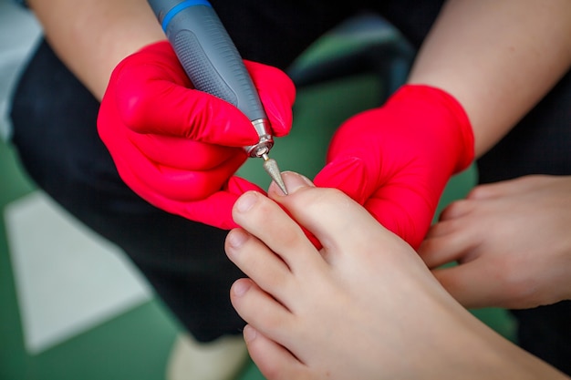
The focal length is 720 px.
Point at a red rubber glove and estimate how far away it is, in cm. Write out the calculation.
Position in the image: (185, 134)
Edges: (101, 101), (262, 190)
Size in the image = √((262 - 101)² + (190 - 101)²) = 184 px
Physical size ≈ 9.0 cm
Depth = focal length · physical size / size in the image = 720 · 9.0 / 184 = 35.2 cm
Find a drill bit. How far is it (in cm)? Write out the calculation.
Position in the image: (274, 171)
Edges: (264, 154), (286, 194)
Size in the image = √((286 - 264)² + (194 - 154)²) = 46 px
Physical size ≈ 2.2 cm
Depth = focal length · physical size / size in the image = 720 · 2.2 / 46 = 34.4 cm
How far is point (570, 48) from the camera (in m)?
0.43
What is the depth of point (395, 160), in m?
0.39
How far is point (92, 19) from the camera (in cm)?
41.6
